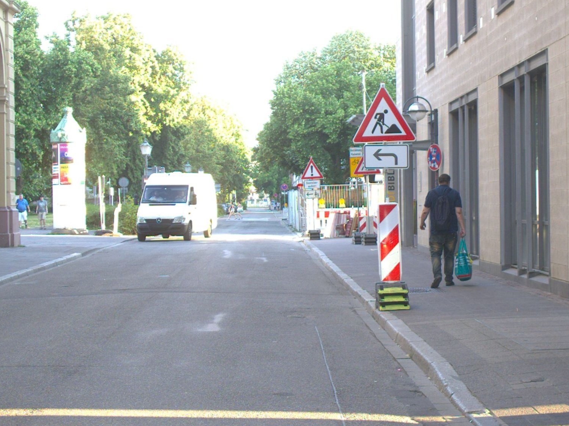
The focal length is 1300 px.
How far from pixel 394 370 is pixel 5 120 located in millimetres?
26536

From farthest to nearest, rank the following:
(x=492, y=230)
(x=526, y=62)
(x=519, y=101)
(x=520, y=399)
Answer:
(x=492, y=230) → (x=519, y=101) → (x=526, y=62) → (x=520, y=399)

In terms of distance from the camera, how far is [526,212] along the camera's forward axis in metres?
21.7

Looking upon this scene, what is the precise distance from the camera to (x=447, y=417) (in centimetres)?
943

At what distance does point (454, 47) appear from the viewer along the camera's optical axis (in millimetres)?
28520

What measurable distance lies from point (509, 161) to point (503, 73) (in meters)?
1.69

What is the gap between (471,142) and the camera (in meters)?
26.3

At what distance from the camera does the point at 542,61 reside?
19.5 meters

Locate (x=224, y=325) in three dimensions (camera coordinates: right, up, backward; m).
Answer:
(-0.73, -1.34, -15.57)

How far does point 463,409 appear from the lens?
9.81 m

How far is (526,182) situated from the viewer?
21.7m

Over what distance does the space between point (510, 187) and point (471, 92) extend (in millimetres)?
4692

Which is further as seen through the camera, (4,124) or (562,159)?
(4,124)

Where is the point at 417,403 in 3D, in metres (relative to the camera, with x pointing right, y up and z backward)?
(1.03, -1.47, -10.04)

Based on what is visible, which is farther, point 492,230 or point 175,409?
point 492,230

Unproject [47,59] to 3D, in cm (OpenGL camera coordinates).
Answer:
(-1339, 864, -7298)

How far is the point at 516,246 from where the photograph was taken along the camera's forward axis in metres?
21.9

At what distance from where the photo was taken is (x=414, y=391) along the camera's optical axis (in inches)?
422

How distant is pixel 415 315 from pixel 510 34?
710cm

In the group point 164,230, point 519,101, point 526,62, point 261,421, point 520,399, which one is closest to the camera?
point 261,421

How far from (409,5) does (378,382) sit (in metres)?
27.9

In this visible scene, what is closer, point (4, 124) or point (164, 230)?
point (4, 124)

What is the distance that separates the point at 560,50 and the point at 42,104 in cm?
5867
